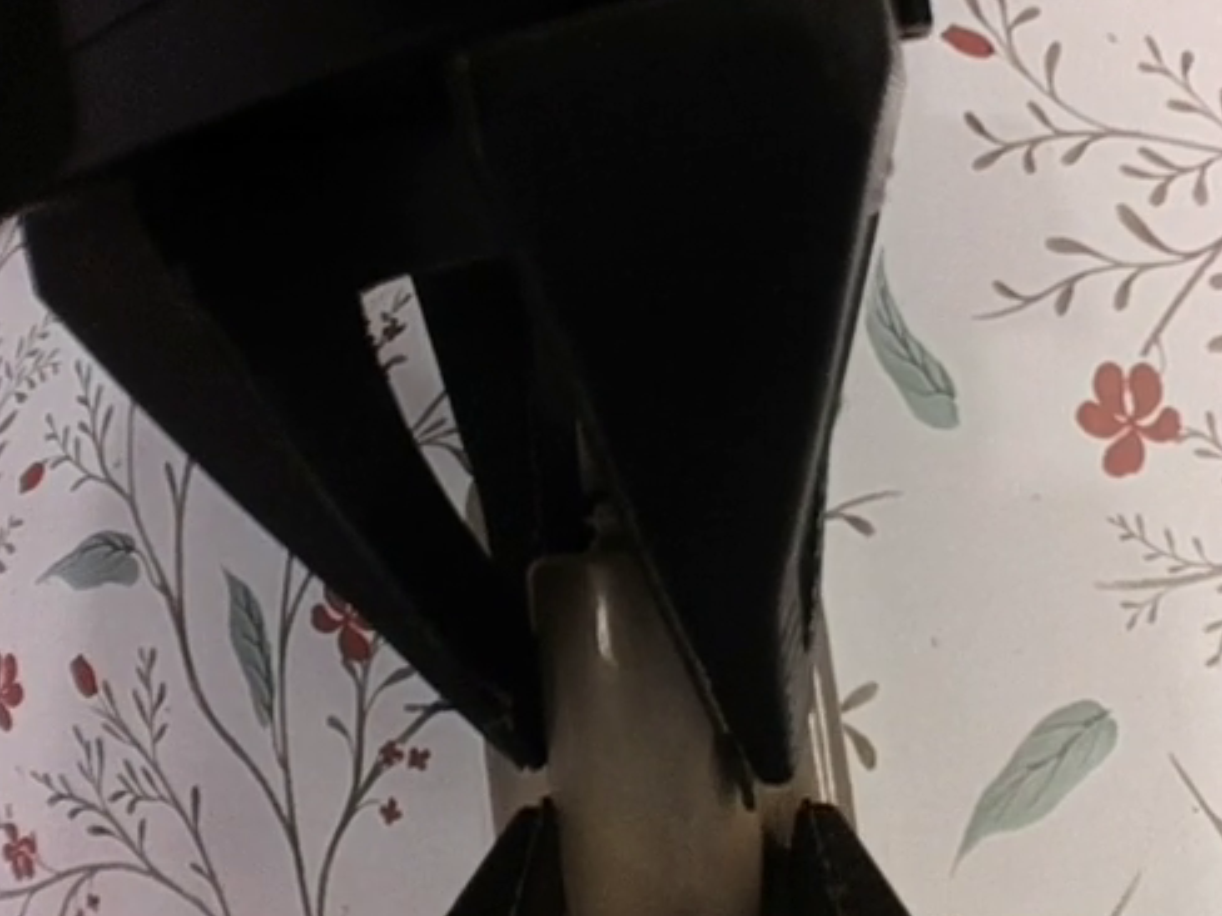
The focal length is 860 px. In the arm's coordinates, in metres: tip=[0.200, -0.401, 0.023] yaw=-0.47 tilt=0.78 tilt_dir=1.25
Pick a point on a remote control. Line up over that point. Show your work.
Remote control: pixel (647, 892)
Spot straight below the gripper: (679, 834)
Gap right in the image ≈ -0.003 m
Gap up in the image ≈ -0.006 m
Image right, in the arm's axes = (cos(yaw), sin(yaw)) = (cos(-0.47), sin(-0.47)) = (0.892, -0.453)
Image up, in the arm's axes = (-sin(yaw), cos(yaw)) = (0.453, 0.892)
Move = gap right × image right + gap up × image up = -0.003 × (0.892, -0.453) + (-0.006) × (0.453, 0.892) = (-0.005, -0.004) m
Target = tip + move = (0.200, -0.401) + (-0.005, -0.004) = (0.195, -0.405) m
Length of the move = √((-0.005)² + (-0.004)²) = 0.006 m
Already lined up (within 0.02 m)? 0.006 < 0.02, so yes
